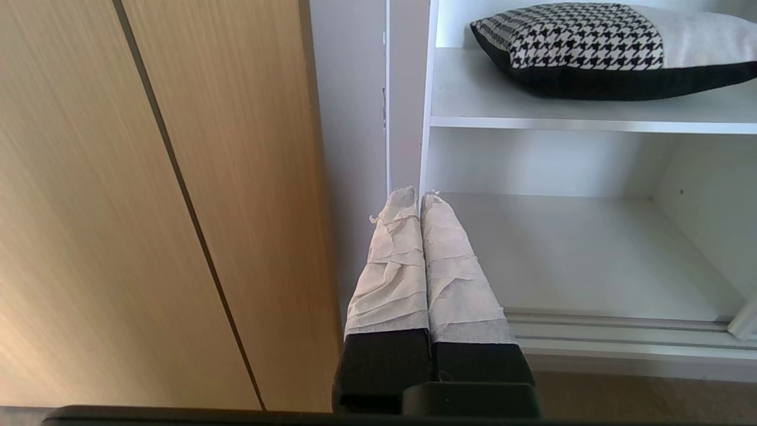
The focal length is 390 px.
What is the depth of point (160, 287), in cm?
49.1
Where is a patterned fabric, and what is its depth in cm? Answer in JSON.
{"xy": [587, 36], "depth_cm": 58.3}
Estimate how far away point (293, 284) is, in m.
0.491
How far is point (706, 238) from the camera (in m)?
0.983
